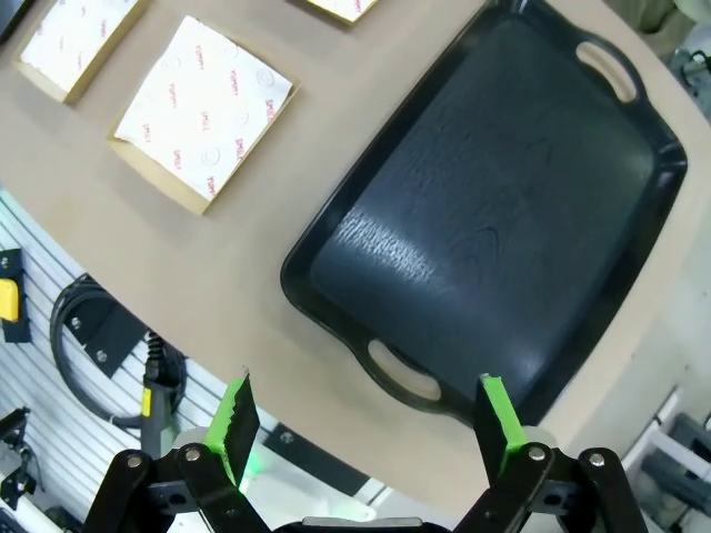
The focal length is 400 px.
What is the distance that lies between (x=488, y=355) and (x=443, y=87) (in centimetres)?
25.3

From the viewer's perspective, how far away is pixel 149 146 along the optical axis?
0.329m

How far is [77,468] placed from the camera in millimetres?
500

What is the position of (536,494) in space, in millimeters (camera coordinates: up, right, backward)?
(-51, 41, -78)

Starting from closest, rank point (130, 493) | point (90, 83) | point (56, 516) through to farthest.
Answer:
point (130, 493)
point (90, 83)
point (56, 516)

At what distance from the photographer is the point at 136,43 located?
315 millimetres

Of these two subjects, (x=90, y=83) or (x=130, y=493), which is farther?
(x=90, y=83)

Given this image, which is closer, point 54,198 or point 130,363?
point 54,198

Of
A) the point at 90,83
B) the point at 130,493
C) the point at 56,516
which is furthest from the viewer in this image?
the point at 56,516

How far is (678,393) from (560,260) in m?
1.726

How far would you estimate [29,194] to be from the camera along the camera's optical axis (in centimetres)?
32.3

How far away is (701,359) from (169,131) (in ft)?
7.016

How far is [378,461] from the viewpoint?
1.197 ft

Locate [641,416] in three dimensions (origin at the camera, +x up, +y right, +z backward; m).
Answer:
(-0.614, 1.218, -1.379)

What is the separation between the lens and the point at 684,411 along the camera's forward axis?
4.628 feet

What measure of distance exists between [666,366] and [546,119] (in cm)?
162.2

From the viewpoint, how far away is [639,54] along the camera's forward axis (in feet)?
1.137

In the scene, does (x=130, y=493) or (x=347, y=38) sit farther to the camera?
(x=347, y=38)

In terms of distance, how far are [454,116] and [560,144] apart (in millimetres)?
111

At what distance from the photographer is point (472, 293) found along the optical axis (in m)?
0.356

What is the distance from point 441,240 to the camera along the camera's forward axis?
35.0 cm

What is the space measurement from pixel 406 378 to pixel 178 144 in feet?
0.982

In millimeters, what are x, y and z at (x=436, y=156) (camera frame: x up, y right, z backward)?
(105, 66, -341)
